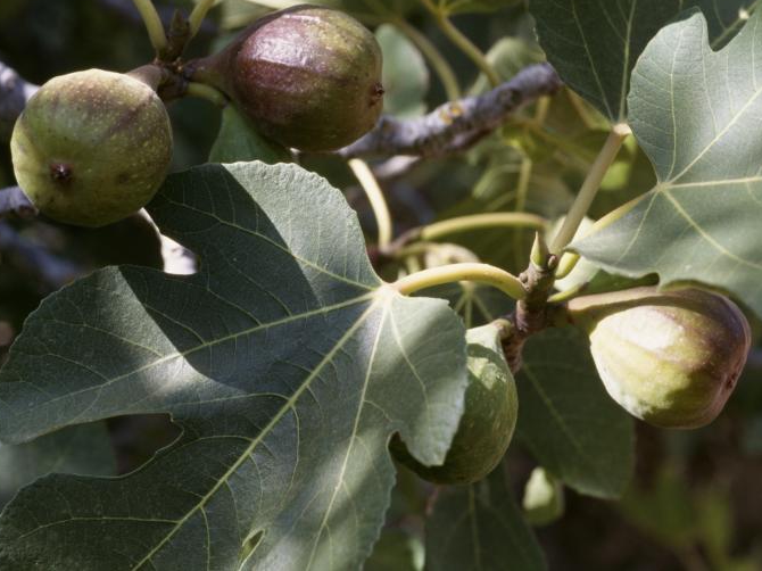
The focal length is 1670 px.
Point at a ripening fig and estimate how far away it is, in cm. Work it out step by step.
Pixel: (301, 77)
Opposite edges: (192, 61), (383, 91)
Span in the image = sqrt((383 - 192)**2 + (91 - 61)**2) = 193 px
Actual span ~ 5.3 cm
Distance = focal length * actual span / span in the image = 1670 * 5.3 / 193 = 45.9 cm
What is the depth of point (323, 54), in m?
0.45
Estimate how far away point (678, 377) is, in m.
0.44
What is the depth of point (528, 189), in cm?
66.0
